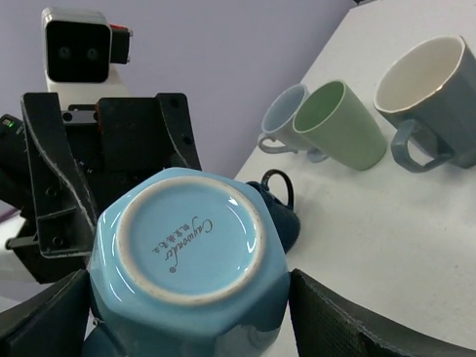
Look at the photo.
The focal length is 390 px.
nearer the camera, the grey-blue mug at (435, 94) or the dark blue mug at (286, 220) - the grey-blue mug
nearest pick (the light blue mug at (188, 269), the green mug at (334, 120)) - the light blue mug
approx. length of the green mug at (334, 120) - 12 cm
